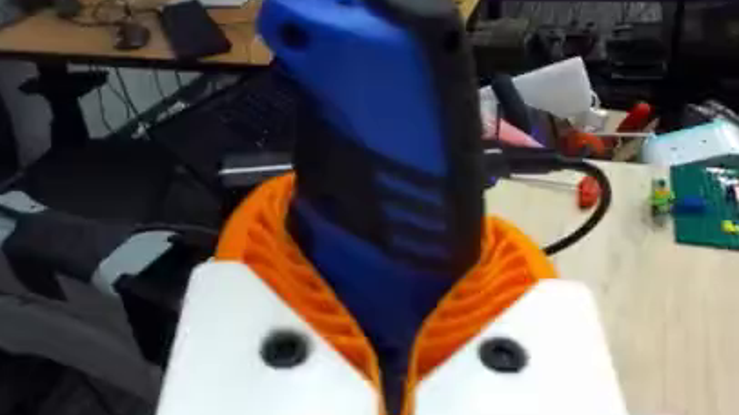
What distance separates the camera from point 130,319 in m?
0.404

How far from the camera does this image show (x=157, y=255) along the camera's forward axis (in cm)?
42.0

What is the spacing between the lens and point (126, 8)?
199.0 centimetres

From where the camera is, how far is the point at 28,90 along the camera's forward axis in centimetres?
192.6

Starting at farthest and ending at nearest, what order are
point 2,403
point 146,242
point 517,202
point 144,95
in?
point 144,95, point 2,403, point 517,202, point 146,242

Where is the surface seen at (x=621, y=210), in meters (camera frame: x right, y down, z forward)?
(0.292, 0.003, 0.773)

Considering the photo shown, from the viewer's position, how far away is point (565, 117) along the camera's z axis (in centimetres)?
112.0

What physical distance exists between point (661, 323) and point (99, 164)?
163.8 cm

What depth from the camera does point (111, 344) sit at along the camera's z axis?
1.495 feet

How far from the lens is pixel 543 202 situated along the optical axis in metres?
0.797

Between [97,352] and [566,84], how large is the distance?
2.896ft

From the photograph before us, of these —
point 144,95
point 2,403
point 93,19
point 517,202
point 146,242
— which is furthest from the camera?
point 144,95

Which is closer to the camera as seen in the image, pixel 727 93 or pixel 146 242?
pixel 146 242

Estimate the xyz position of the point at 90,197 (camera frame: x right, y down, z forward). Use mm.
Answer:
(-718, -27, 1715)

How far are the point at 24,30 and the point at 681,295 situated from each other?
1931mm

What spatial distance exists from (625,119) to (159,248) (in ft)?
2.920

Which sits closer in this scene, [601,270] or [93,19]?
[601,270]

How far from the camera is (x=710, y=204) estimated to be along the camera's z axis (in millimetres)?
760

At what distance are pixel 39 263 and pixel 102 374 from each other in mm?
93

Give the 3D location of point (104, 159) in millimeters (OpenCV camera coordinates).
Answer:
(-757, -139, 1902)

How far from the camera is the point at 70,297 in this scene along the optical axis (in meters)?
0.446

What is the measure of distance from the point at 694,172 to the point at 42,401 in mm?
1693

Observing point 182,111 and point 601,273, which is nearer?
point 601,273
